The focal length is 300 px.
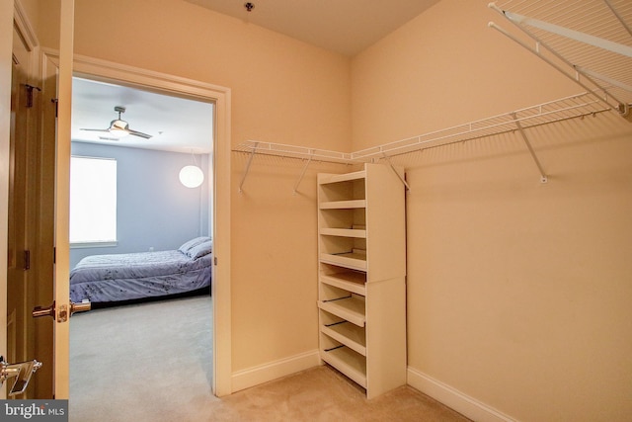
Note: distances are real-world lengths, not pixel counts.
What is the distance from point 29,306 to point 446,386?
2.44 metres

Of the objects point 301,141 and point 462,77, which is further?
point 301,141

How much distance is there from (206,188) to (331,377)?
537 cm

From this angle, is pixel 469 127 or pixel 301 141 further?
pixel 301 141

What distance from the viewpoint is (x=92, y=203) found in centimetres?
556

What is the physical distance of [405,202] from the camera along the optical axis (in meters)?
2.24

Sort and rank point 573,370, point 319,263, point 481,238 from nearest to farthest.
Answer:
point 573,370
point 481,238
point 319,263

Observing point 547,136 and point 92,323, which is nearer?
point 547,136

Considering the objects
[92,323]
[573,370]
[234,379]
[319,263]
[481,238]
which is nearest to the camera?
[573,370]

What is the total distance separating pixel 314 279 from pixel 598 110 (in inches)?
79.3

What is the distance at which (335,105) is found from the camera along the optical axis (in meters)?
2.66

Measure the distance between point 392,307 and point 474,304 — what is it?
0.53 meters

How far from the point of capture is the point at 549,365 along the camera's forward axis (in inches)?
59.4

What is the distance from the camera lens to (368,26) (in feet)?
7.41

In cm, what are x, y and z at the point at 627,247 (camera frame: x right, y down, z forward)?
(134, 16, 128)

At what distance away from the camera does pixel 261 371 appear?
2221 millimetres

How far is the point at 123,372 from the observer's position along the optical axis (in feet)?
8.11

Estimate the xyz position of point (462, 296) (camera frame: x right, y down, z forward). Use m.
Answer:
(0.92, 0.54, 1.88)

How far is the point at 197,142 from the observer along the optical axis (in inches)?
224

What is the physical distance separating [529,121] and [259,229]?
5.90 feet

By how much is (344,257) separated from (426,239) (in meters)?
0.61

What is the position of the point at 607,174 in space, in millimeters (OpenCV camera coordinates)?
(1300, -163, 1330)

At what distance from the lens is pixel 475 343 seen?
181cm
